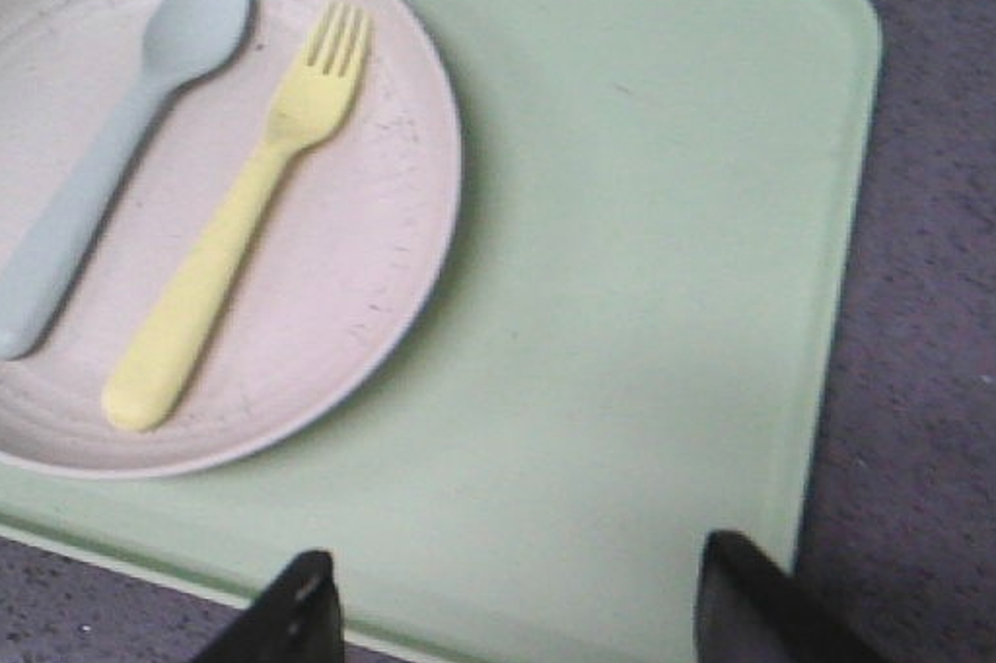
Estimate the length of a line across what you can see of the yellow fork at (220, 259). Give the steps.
Real span: about 16.2 cm
Endpoints: (123, 427), (363, 14)
Span in pixels = sqrt((363 - 123)^2 + (427 - 14)^2) = 478 px
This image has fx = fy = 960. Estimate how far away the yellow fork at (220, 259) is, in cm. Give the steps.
Distance from the camera = focal length * real span / span in pixels = 960 * 16.2 / 478 = 32.5 cm
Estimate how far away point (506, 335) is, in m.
0.316
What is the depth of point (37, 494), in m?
0.299
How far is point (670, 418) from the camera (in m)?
0.307
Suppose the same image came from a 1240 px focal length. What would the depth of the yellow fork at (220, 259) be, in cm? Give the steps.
Distance from the camera = focal length * real span / span in pixels = 1240 * 16.2 / 478 = 42.0 cm
